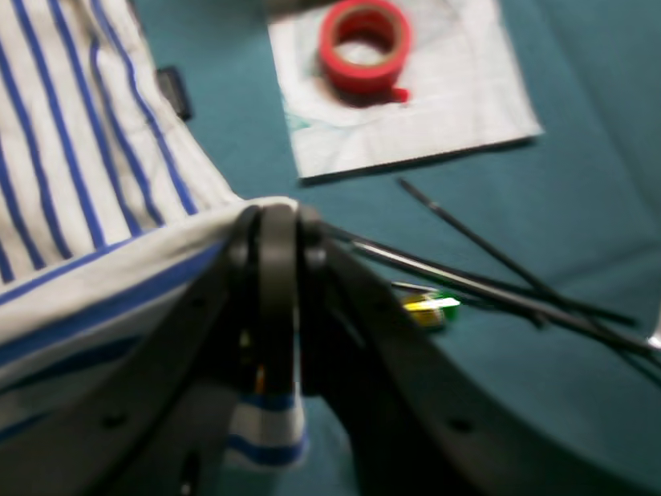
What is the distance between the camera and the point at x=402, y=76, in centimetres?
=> Around 23.8 centimetres
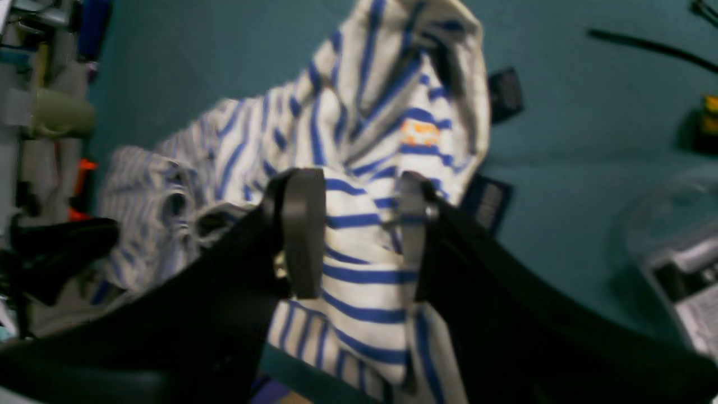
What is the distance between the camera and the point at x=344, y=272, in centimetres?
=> Around 14.6 centimetres
